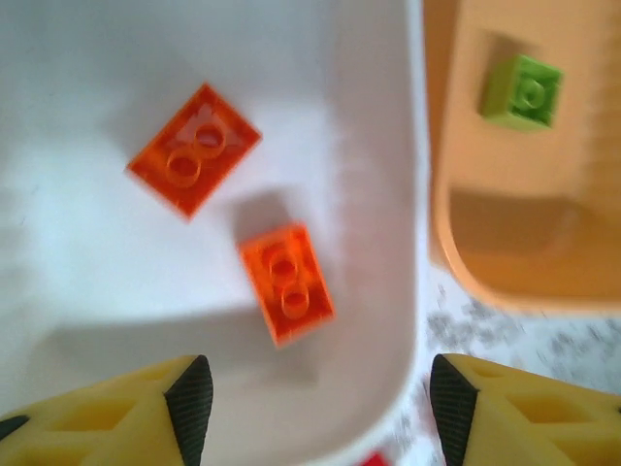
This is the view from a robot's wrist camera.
Relative to the gripper, the square green brick at (522, 84) is on the right.
Relative to the gripper, the orange tub at (527, 201) is on the right.
Relative to the gripper, the orange brick at (208, 138) is on the left.
In the wrist view, the vertical jog that puts the tool tip in line with the orange brick at (208, 138) is 3.9 cm up.
The fingertips would draw level with the orange brick at (208, 138) after a forward move of 8.7 cm.
